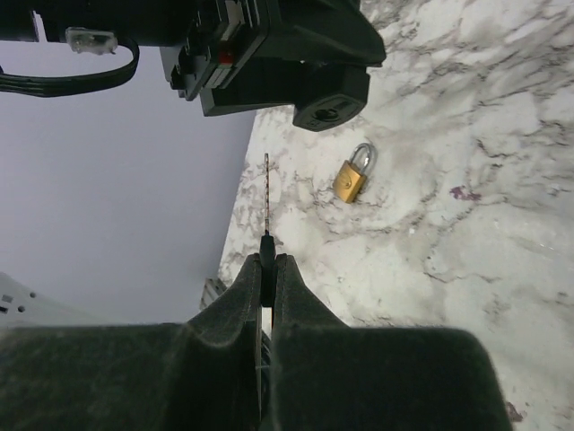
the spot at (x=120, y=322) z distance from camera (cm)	70.4
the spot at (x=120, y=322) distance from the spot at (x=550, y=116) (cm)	75.3
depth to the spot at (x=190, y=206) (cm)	72.9
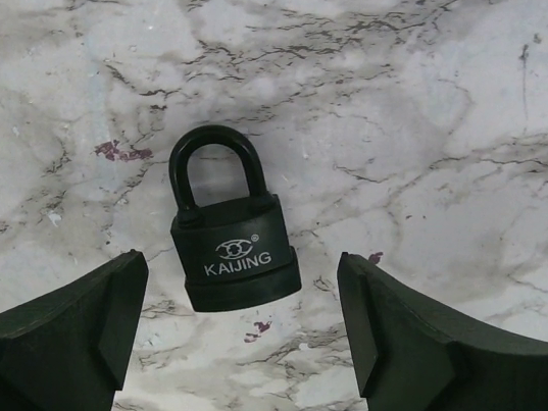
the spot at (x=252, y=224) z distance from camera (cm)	18.0
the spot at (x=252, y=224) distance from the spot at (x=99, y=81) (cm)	9.0
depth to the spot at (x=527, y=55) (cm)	18.5
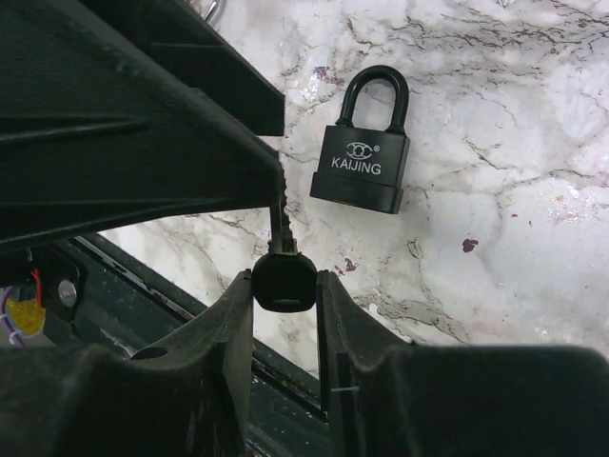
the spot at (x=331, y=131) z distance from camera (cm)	23.5
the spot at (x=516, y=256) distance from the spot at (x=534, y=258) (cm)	0.9
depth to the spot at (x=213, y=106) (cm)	8.6
